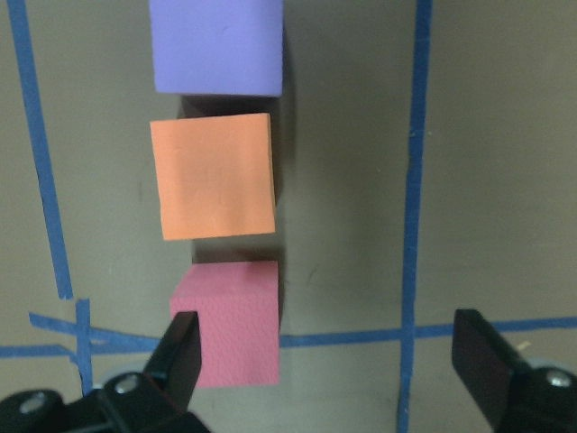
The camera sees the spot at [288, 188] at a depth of 28 cm.
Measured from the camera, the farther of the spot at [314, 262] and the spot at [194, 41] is the spot at [314, 262].
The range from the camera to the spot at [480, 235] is 29 cm.
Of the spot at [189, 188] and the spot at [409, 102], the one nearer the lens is the spot at [189, 188].
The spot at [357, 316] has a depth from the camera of 30 cm.
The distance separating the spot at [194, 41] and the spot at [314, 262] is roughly 16 cm.
